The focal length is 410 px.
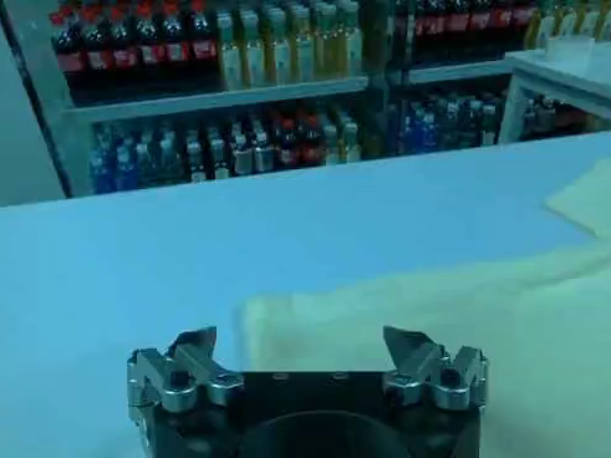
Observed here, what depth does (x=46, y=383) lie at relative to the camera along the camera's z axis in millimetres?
300

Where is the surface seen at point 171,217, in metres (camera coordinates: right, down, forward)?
(-0.156, -0.014, 0.466)

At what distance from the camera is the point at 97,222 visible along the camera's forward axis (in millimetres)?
475

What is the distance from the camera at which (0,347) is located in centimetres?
32.9

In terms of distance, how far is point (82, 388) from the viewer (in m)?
0.295

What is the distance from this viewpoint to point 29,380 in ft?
0.997

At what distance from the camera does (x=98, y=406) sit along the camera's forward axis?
0.284 m

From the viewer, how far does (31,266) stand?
0.415 meters

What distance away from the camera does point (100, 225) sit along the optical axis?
1.524 feet

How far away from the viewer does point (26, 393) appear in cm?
29.4
